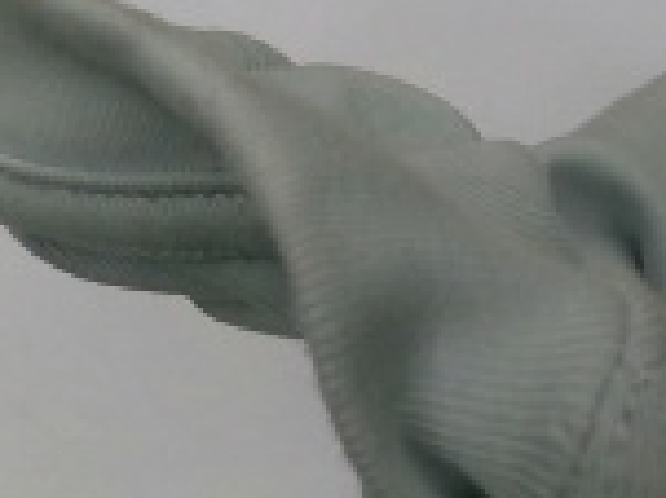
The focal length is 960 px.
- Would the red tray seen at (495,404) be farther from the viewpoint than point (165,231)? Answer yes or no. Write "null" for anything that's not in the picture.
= null
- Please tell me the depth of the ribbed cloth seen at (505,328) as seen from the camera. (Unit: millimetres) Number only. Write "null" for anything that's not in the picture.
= 77
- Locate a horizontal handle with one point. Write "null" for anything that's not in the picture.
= null
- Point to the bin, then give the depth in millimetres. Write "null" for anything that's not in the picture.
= null
